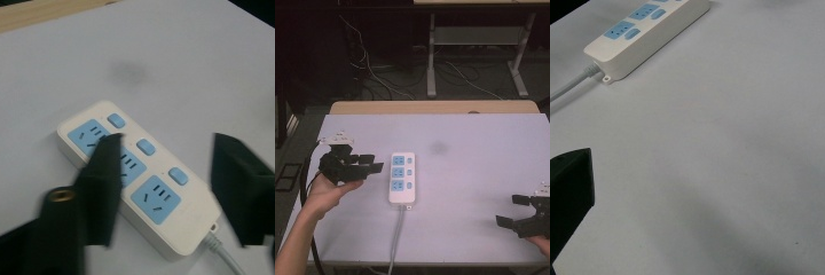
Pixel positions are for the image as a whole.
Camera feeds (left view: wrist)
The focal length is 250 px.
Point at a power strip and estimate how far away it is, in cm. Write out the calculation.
Location: (158, 198)
Edge pixels: (79, 114), (202, 237)
Apparent size = sqrt((202 - 79)^2 + (237 - 114)^2) = 174 px
Actual size ≈ 16.3 cm
Depth = focal length * actual size / apparent size = 250 * 16.3 / 174 = 23.4 cm
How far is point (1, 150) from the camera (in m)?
0.24
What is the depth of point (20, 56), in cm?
32.2
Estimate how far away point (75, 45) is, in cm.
35.9
